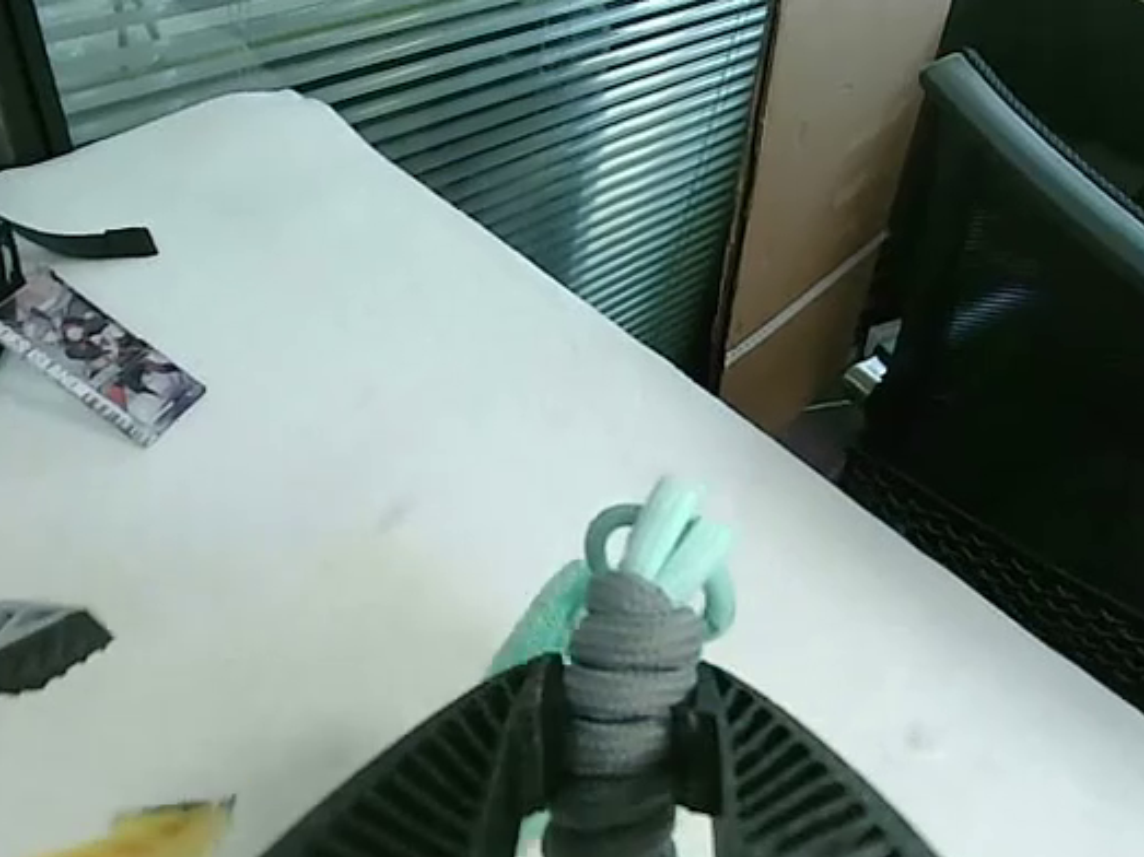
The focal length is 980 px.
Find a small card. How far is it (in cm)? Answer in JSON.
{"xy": [88, 348], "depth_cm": 49.5}
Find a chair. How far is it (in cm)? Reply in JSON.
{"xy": [1116, 396], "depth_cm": 52.0}
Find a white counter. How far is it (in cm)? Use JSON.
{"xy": [259, 438], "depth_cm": 50.9}
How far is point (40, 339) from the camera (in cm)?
48.1
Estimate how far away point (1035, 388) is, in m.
0.57
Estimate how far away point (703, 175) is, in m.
1.13
